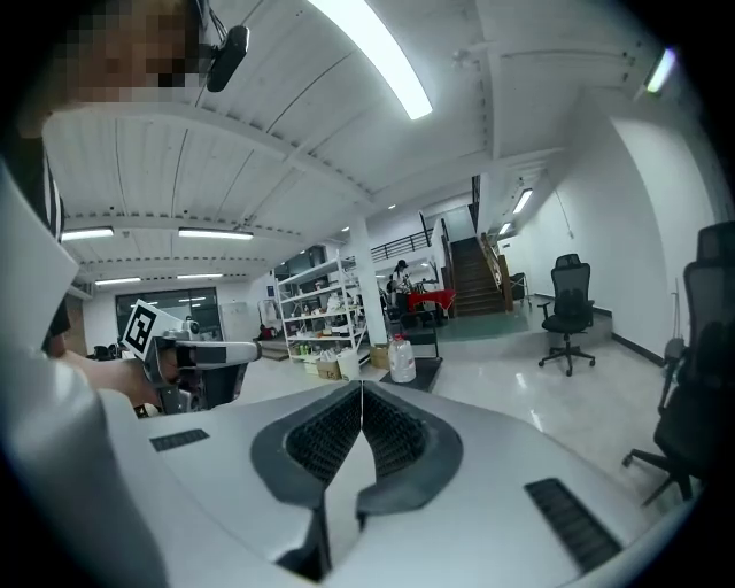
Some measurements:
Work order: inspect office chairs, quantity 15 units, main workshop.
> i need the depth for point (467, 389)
1.55 m.
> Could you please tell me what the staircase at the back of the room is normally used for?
It is normally used for walking up or down between different levels.
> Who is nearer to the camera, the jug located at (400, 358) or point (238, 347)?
Point (238, 347).
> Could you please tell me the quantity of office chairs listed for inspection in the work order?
15 units
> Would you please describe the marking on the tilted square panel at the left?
A black-and-white square tag pattern
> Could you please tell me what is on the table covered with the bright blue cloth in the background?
The cloth is red, not blue.
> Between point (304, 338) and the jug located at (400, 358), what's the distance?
2.22 m.
